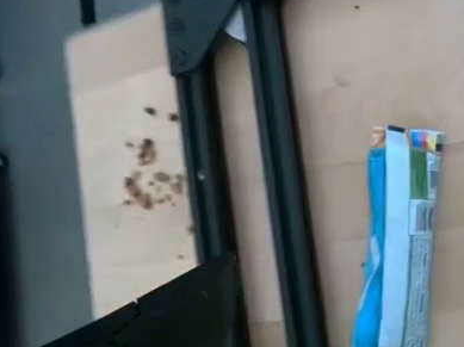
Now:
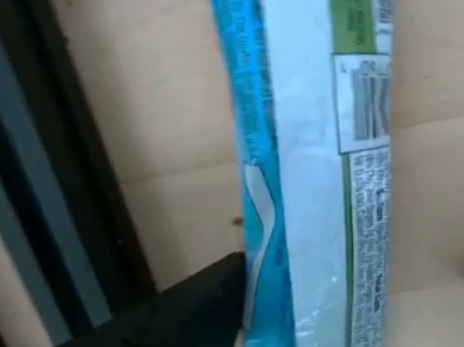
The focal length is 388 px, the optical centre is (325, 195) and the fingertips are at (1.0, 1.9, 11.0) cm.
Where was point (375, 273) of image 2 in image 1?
[421, 291]
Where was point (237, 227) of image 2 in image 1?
[362, 267]
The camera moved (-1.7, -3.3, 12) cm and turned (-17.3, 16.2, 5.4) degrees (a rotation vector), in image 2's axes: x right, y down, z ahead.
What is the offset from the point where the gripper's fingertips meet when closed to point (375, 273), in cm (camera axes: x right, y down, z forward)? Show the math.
Same point in image 1: (421, 291)
Lens distortion: small
Without the rotation = (421, 291) rotated by (17.3, -16.2, -5.4) degrees = (310, 166)
Parallax in y = 166 - 273 = -107 px
Pixels from centre = 166 - 195 = -29 px
Depth = (focal length * move down - pixels from centre * move ahead) / parallax = (388 * (-3.3) - (-29) * 12) / (-107) = (-1280.4 - (-348)) / (-107) = -932.4 / (-107) = 8.7 cm
Right of the camera = (x - centre x) * depth / focal length = (375 - 325) * 8.7 / 388 = 1.1 cm
Down from the camera = (y - centre y) * depth / focal length = (273 - 195) * 8.7 / 388 = 1.7 cm
From the fingertips = (right, down, depth) - fingertips = (1.1, 1.7, 8.7) - (1.0, 1.9, 11.0) = (0.1, -0.2, -2.3) cm
Is that point where the fingertips would close? yes
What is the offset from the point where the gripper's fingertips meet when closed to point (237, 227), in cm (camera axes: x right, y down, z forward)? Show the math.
Same point in image 1: (362, 267)
Lens distortion: small
Without the rotation = (362, 267) rotated by (17.3, -16.2, -5.4) degrees = (252, 150)
Parallax in y = 150 - 227 = -77 px
Pixels from centre = 150 - 195 = -45 px
Depth = (focal length * move down - pixels from centre * move ahead) / parallax = (388 * (-3.3) - (-45) * 12) / (-77) = (-1280.4 - (-540)) / (-77) = -740.4 / (-77) = 9.6 cm
Right of the camera = (x - centre x) * depth / focal length = (237 - 325) * 9.6 / 388 = -2.2 cm
Down from the camera = (y - centre y) * depth / focal length = (227 - 195) * 9.6 / 388 = 0.8 cm
From the fingertips = (right, down, depth) - fingertips = (-2.2, 0.8, 9.6) - (1.0, 1.9, 11.0) = (-3.2, -1.1, -1.4) cm
Is that point where the fingertips would close? maybe
